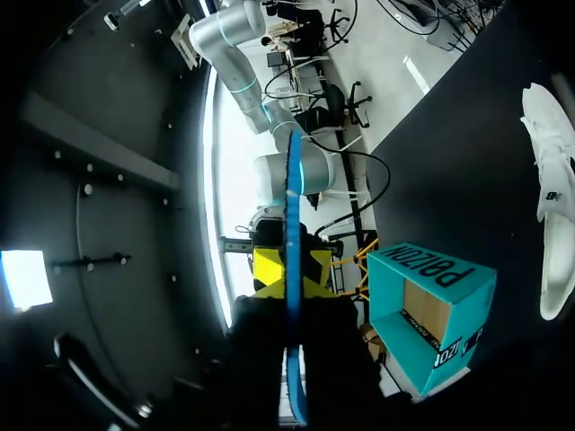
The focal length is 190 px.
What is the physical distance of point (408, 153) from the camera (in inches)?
19.14

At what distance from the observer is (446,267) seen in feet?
0.97

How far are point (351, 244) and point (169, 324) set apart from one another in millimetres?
3455

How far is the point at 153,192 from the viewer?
2644mm

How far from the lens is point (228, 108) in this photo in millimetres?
3285

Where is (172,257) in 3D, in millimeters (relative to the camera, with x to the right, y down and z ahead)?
(-2173, 838, 2865)

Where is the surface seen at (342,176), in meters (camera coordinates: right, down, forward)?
(0.893, -0.608, 3.203)

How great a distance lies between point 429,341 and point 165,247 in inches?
141.28

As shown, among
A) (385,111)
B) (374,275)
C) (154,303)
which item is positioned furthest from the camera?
(154,303)

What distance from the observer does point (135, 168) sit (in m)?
1.91

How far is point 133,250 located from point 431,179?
321.9cm

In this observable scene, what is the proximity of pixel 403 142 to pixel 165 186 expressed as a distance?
10.865 feet

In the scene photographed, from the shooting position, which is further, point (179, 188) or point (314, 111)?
point (179, 188)

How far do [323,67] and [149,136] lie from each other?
371.2 cm

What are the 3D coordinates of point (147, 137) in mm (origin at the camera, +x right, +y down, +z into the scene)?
(-2521, -1283, 2414)

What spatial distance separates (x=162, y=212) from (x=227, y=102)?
99.23 inches

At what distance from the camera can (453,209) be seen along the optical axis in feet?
1.08

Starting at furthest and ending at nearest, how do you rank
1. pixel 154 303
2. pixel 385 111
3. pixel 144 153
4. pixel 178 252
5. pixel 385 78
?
1. pixel 178 252
2. pixel 144 153
3. pixel 154 303
4. pixel 385 111
5. pixel 385 78

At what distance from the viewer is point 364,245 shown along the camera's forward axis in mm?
2880

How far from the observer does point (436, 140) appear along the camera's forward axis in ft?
1.13

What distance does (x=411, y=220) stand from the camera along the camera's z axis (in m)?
0.53

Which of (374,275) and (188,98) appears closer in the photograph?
(374,275)

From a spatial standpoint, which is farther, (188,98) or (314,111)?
(188,98)
